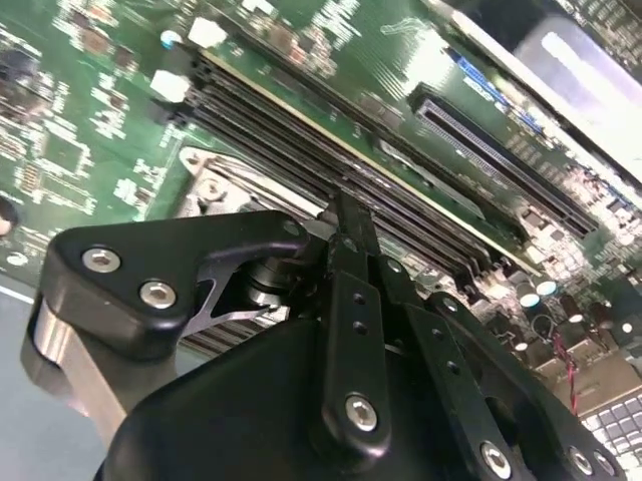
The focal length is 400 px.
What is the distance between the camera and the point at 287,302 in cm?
11.2

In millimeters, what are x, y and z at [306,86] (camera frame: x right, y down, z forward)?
(-5, -53, 139)

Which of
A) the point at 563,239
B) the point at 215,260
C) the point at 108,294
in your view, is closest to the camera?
the point at 108,294

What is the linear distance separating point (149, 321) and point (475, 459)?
0.06 metres

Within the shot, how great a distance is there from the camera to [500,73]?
2.76 inches

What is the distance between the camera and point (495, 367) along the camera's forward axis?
98 mm

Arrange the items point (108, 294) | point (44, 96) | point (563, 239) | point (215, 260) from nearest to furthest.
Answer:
point (108, 294), point (215, 260), point (44, 96), point (563, 239)

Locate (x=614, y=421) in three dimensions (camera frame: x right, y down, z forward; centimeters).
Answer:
(13.3, 8.3, 17.7)

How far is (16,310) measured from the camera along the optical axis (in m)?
0.20

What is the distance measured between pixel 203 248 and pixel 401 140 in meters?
0.09

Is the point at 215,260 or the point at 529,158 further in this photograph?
the point at 529,158

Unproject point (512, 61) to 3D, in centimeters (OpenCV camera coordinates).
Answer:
(3.3, -3.0, 6.7)

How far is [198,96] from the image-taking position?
0.14 metres

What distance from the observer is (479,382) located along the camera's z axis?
0.10m

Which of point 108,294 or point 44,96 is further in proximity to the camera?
point 44,96

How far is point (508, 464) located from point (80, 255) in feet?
0.27

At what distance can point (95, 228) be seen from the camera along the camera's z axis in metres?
0.08

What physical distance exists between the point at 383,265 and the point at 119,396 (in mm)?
80

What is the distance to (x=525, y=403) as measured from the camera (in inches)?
3.53

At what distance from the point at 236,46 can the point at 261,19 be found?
0.042 feet

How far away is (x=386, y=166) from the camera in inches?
5.96

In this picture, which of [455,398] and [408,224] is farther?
[408,224]

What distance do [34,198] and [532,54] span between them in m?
0.20
